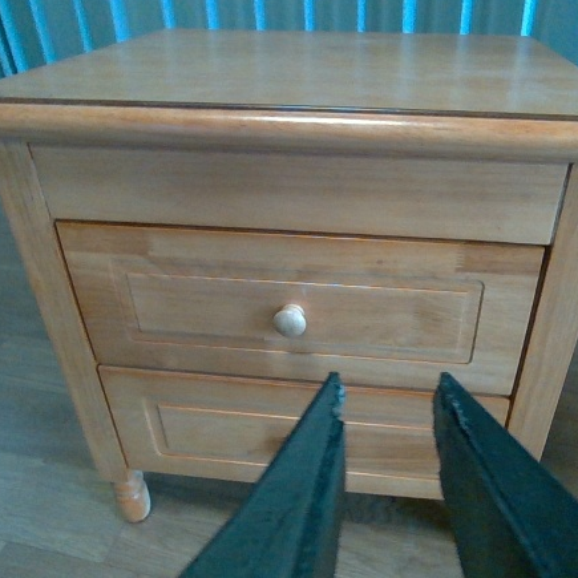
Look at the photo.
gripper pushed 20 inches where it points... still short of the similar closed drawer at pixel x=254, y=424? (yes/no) no
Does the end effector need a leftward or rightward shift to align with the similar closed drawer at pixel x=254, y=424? left
